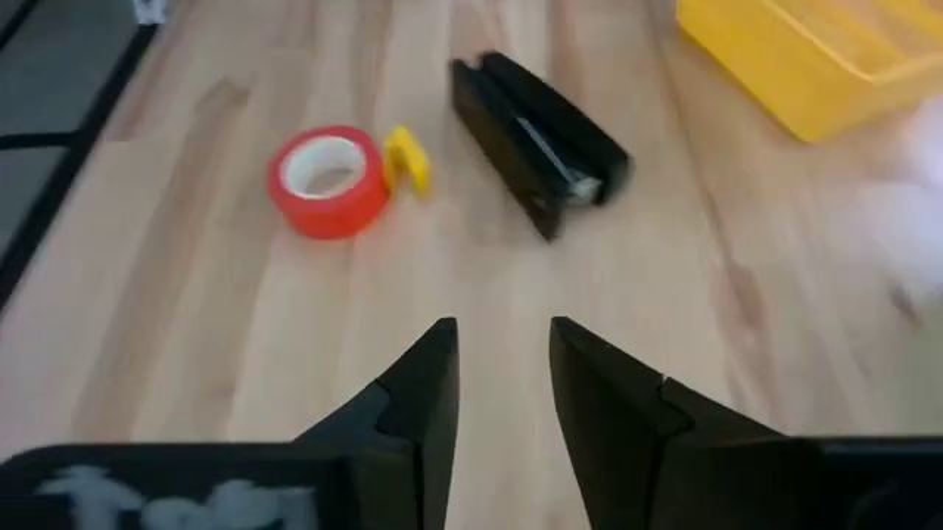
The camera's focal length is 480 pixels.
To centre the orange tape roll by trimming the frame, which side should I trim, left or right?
Right
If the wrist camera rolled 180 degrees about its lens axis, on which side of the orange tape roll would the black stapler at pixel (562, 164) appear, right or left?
Left
